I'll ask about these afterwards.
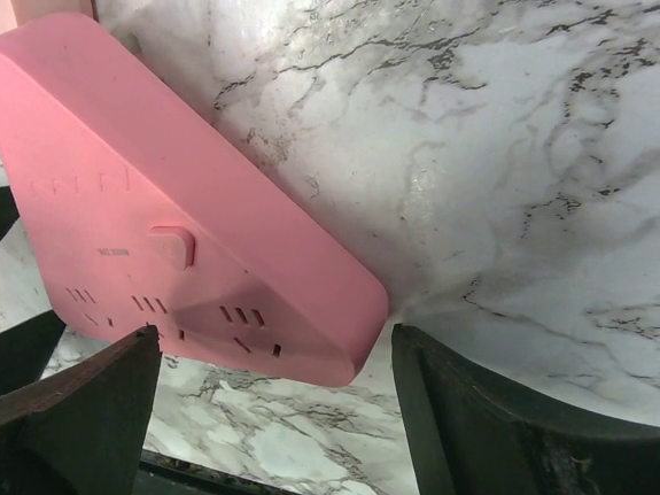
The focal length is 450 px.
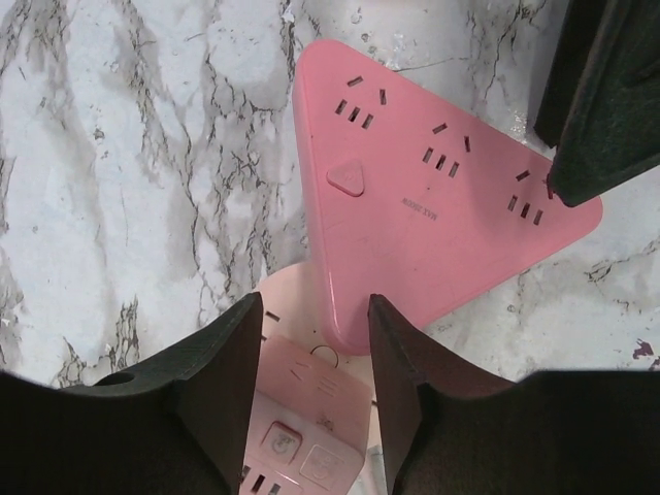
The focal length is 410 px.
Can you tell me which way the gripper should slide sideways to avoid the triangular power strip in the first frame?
right

